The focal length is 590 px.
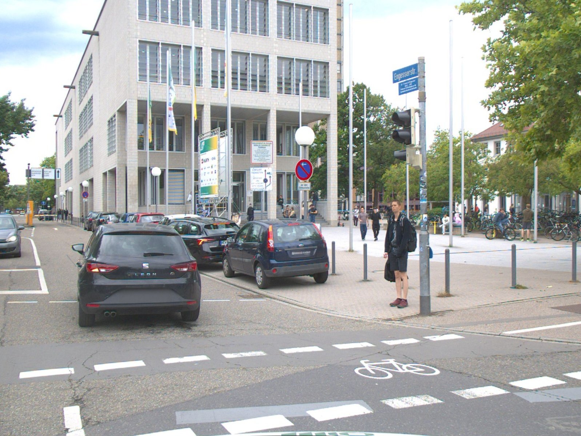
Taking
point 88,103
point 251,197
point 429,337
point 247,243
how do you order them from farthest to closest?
point 88,103, point 251,197, point 247,243, point 429,337

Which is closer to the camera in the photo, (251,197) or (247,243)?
(247,243)

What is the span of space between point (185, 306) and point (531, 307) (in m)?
5.69

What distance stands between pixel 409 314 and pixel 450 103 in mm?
19823

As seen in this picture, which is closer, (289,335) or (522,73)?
(289,335)

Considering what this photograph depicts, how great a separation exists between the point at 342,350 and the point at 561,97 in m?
8.29

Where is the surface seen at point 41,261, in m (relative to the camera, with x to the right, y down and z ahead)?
(-8.37, 1.39, 19.85)

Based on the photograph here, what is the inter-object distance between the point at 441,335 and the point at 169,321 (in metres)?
4.04

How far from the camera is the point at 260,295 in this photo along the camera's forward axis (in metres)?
12.5

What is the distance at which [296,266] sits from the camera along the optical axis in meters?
12.8

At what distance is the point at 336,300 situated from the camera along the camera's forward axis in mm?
11083

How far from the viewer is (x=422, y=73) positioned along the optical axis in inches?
368

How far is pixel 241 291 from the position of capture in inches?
509

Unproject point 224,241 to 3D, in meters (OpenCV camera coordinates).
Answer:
(-1.87, 0.63, 16.66)

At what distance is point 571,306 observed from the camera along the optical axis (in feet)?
31.8

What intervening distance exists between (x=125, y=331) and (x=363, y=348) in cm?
334

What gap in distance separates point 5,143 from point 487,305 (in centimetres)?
6149

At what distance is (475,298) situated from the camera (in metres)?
10.5

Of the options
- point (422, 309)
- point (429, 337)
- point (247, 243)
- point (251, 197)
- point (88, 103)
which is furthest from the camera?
point (88, 103)

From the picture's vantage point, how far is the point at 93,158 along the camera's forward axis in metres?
63.6

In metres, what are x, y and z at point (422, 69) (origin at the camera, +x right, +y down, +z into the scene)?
(2.11, -2.26, 9.34)

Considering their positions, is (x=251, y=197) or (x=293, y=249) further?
(x=251, y=197)

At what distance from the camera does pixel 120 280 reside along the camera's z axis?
765cm
